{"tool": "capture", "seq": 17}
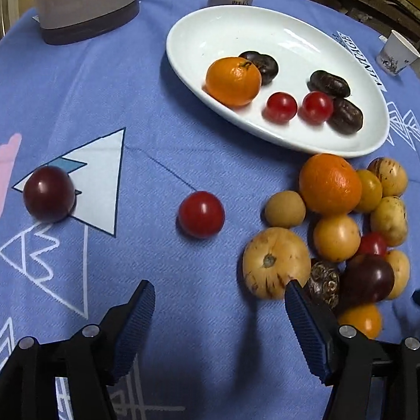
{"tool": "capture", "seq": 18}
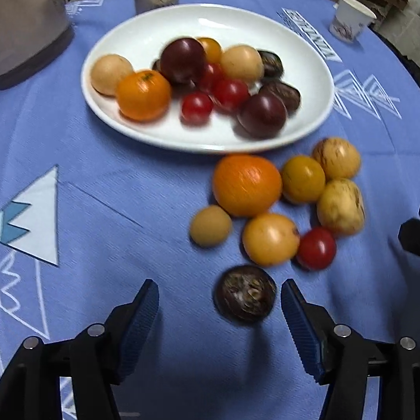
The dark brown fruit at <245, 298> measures 41 mm across.
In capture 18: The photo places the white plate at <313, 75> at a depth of 219 mm.
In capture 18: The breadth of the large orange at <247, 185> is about 47 mm.
